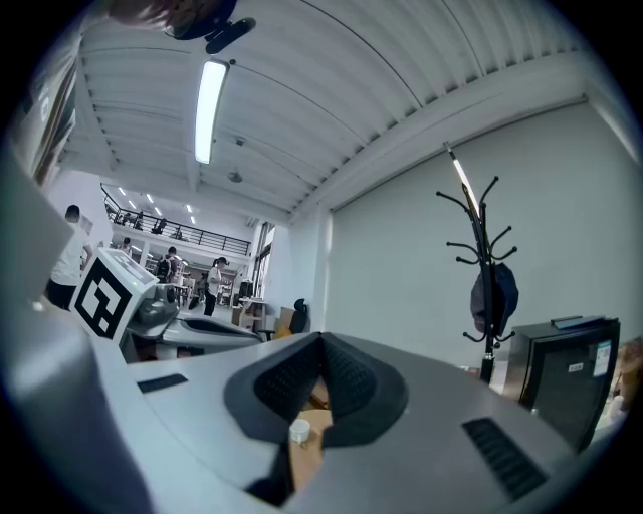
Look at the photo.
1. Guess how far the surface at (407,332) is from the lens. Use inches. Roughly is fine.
Looks like 43 inches.
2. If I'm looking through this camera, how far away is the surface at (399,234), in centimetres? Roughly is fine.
137 centimetres, roughly.
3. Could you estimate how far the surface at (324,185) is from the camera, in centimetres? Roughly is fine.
It's 216 centimetres away.
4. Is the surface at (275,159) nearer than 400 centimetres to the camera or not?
Yes.
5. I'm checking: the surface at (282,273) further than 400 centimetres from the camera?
No.
